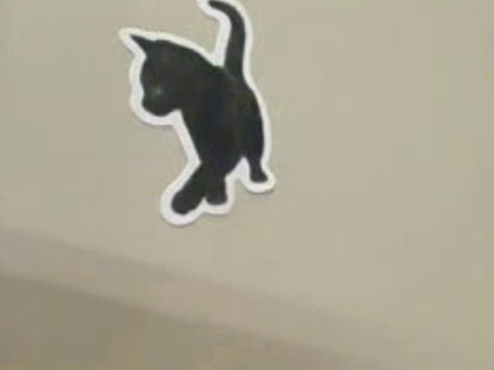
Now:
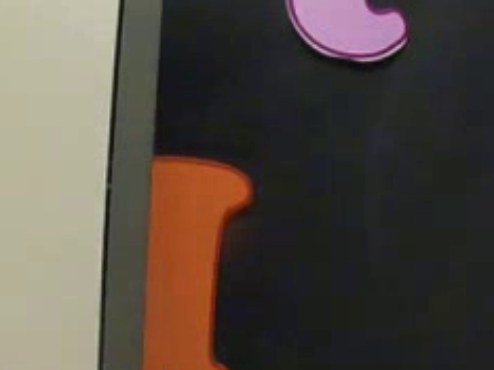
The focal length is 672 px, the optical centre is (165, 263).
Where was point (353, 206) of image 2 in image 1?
out of view
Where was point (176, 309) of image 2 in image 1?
hidden
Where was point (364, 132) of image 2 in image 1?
out of view
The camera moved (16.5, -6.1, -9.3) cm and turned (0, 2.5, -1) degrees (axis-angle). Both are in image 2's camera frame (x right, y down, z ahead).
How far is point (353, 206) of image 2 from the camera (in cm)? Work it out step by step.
In image 1: out of view, so can't triangulate
Depth ≈ 86.6 cm
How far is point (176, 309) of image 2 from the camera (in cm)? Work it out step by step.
In image 1: hidden, so can't triangulate
Depth ≈ 84.0 cm
